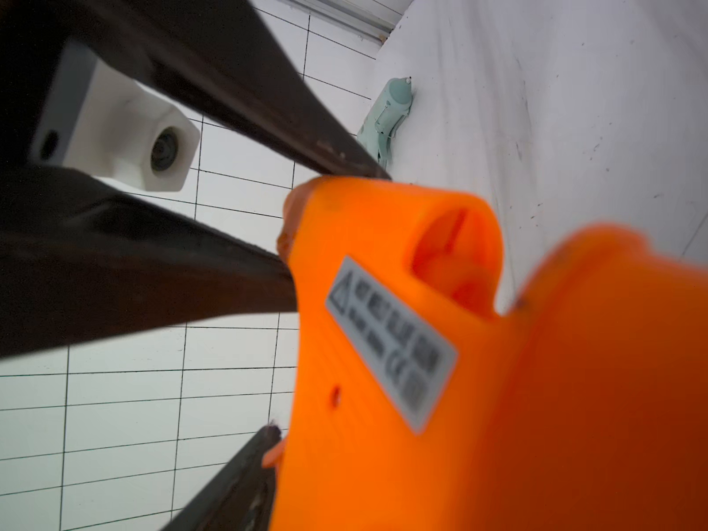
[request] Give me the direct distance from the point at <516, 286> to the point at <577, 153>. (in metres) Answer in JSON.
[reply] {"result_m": 0.084}
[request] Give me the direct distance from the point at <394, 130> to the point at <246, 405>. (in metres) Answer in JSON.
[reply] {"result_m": 0.556}
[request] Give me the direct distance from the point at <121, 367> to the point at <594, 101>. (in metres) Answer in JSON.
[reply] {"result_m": 0.707}
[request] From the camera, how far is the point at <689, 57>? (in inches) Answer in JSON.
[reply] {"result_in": 4.6}
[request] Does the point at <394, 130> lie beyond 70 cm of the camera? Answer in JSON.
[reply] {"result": false}
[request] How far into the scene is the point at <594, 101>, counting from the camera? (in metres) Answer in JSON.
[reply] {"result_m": 0.153}
